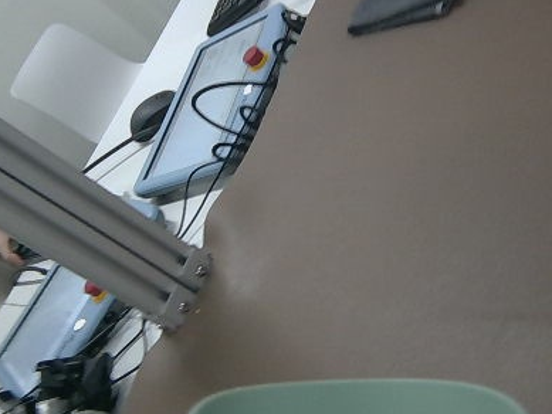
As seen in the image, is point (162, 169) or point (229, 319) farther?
point (162, 169)

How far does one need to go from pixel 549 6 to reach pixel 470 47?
64 mm

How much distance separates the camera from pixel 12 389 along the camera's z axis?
85.6 centimetres

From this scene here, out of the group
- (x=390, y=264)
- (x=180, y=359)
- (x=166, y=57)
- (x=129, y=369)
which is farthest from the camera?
(x=166, y=57)

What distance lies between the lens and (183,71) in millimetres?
1130

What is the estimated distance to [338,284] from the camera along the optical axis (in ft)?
1.501

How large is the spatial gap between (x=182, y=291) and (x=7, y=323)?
2.037ft

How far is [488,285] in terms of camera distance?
0.370 metres

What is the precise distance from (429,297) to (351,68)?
269 millimetres

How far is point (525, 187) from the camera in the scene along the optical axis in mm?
387

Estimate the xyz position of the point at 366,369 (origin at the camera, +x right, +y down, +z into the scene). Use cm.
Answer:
(5.4, 9.7, 40.1)

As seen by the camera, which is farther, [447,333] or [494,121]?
[494,121]

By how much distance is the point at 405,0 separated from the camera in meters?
0.566

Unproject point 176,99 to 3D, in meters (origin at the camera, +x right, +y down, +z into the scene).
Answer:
(-0.152, -0.164, 1.010)

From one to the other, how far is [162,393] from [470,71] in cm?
34.3

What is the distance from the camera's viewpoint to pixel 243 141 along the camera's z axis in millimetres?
795

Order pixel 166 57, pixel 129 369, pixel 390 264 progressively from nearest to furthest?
pixel 390 264
pixel 129 369
pixel 166 57

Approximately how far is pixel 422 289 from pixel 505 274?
0.181 ft

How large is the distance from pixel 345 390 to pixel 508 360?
0.561ft

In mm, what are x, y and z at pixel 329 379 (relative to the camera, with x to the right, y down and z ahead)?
(34, 107, 417)

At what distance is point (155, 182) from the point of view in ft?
2.925

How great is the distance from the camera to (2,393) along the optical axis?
872mm

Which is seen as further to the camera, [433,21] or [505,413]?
[433,21]
